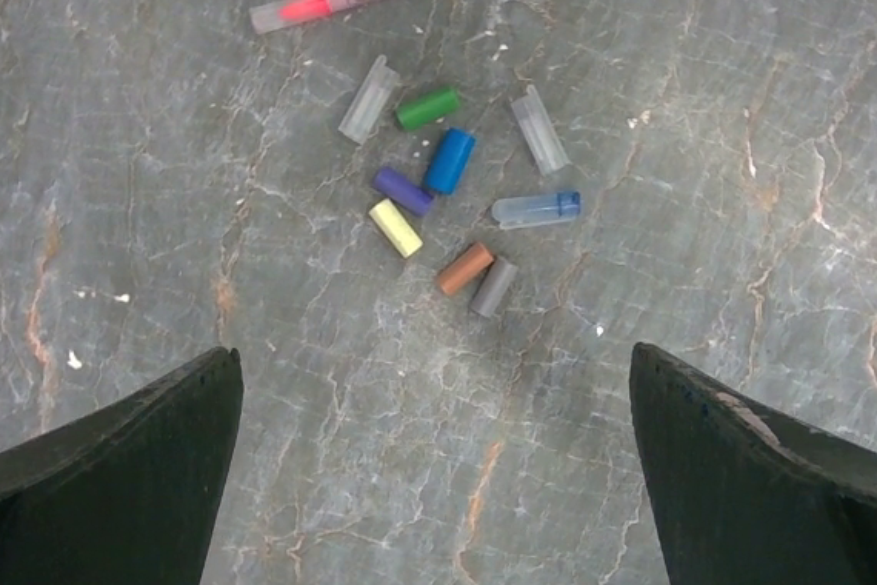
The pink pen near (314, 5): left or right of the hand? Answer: Left, that's it.
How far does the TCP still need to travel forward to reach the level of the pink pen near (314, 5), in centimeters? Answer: I'd say 23 centimeters.
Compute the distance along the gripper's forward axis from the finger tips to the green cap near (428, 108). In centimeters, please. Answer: It's 19 centimeters.
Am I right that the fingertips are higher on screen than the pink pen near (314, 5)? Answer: No.
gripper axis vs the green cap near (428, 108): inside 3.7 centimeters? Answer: No
